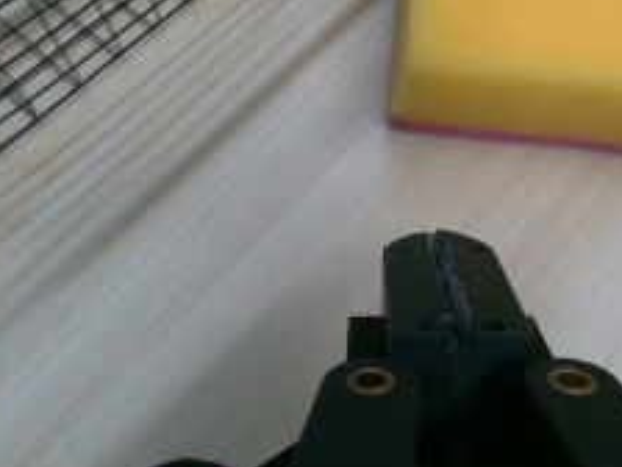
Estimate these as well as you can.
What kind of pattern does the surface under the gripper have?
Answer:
It has a pale wood-grain pattern with streaks running diagonally.
Distance of the wooden table at pixel (137, 326) from the lens in cm? Number only.
Answer:
14.5
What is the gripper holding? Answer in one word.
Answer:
Nothing
What's the front-to-back distance from the spot at pixel (470, 435) to the spot at pixel (587, 104), relative to the camera in cm? Number only.
Answer:
6.0
What distance is there between the spot at pixel (242, 457) and the wooden table at pixel (137, 326) in cm? Number only.
Answer:
3.9
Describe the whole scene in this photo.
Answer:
A black gripper with its jaws closed reaches in from the bottom over a pale wood-grain surface. A yellow sponge-like block with a pinkish-red bottom layer sits at the top right. Part of a dark wire grid shows in the top left corner.
